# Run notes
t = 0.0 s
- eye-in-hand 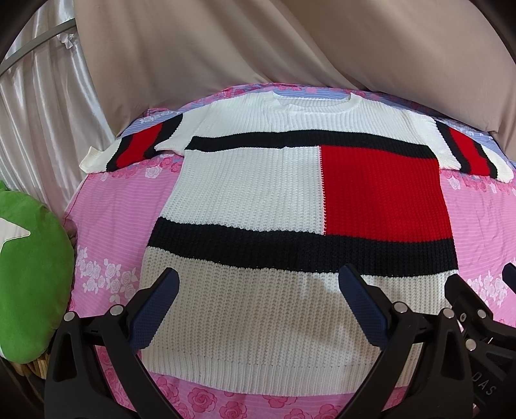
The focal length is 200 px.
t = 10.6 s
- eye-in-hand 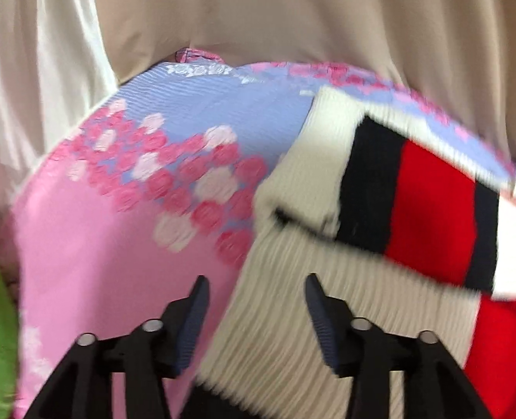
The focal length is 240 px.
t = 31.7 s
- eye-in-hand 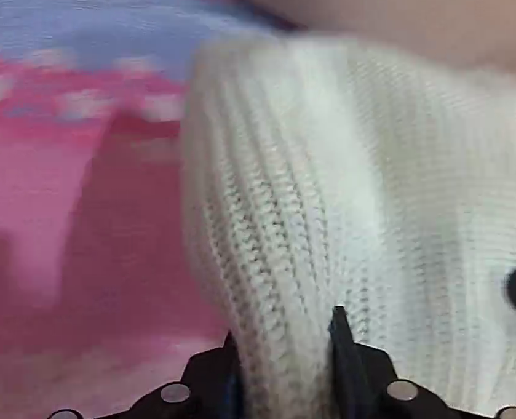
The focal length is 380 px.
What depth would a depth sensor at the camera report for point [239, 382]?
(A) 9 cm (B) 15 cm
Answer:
A
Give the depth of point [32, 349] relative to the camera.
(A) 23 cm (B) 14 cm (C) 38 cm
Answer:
A
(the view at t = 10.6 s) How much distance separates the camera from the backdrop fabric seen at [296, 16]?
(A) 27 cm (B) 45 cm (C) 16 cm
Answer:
A
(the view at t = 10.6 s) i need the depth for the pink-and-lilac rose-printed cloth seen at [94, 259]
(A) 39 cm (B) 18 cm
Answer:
B
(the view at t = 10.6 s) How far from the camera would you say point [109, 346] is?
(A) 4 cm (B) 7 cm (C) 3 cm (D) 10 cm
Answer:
B
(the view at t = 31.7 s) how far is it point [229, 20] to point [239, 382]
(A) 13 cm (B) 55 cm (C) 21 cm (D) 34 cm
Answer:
B
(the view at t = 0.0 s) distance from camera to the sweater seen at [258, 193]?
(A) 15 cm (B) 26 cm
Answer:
B
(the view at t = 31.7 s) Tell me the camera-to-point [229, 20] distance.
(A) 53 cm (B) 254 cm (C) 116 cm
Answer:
A
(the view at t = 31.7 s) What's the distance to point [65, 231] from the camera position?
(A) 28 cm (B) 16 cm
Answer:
A
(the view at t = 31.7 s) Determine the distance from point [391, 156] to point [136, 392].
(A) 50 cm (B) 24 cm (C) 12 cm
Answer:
B
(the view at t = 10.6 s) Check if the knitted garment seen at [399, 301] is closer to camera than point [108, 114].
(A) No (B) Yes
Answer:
B
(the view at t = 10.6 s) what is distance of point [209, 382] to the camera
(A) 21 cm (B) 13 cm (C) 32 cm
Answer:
B
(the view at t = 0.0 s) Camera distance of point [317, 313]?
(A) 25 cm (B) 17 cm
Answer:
B
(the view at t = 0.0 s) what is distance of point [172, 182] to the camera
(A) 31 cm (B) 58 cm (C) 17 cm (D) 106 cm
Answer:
A
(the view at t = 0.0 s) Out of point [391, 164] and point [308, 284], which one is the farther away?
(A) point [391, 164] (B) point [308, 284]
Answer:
A
